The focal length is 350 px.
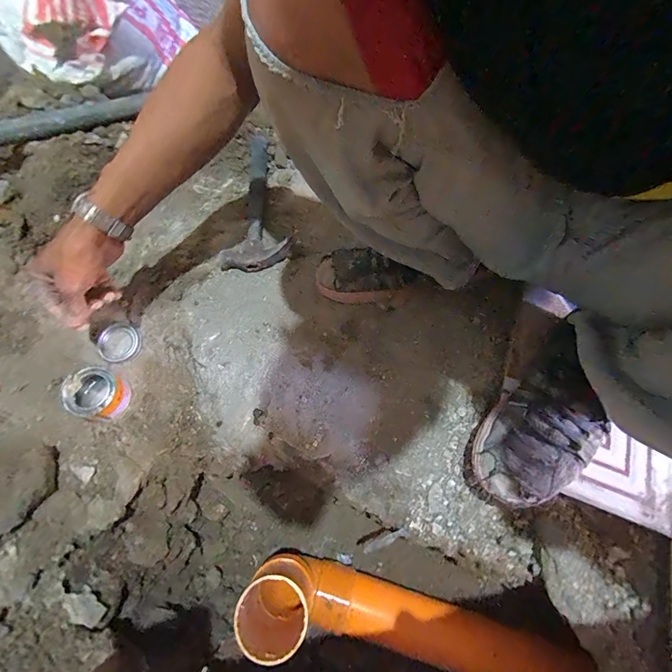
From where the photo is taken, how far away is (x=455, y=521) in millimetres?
452

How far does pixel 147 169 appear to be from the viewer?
0.396m

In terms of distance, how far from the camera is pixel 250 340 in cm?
53.9

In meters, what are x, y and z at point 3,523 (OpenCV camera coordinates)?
(-0.387, 0.219, 0.409)

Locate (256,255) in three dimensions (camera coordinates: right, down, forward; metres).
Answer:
(-0.130, -0.131, 0.573)

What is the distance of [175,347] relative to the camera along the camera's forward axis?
0.541 metres

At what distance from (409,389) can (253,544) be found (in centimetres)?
39.6

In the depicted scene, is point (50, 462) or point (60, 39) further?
point (60, 39)

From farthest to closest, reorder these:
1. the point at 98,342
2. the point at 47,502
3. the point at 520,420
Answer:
1. the point at 98,342
2. the point at 47,502
3. the point at 520,420

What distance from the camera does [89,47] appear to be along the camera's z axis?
0.585 m

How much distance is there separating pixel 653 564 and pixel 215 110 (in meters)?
0.706

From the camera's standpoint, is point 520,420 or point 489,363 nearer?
point 520,420

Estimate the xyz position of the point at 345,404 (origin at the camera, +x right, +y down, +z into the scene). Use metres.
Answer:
(0.013, 0.097, 0.494)

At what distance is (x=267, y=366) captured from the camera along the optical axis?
0.519 m

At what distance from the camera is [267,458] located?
0.495 m

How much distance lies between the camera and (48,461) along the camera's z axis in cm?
45.1

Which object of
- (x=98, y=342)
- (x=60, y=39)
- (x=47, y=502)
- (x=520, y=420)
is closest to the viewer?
(x=520, y=420)

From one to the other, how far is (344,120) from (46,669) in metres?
0.611

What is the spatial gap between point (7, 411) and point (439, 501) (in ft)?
2.008

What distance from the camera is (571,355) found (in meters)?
0.390

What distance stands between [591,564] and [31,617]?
0.651 metres

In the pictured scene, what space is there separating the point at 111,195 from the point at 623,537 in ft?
2.314
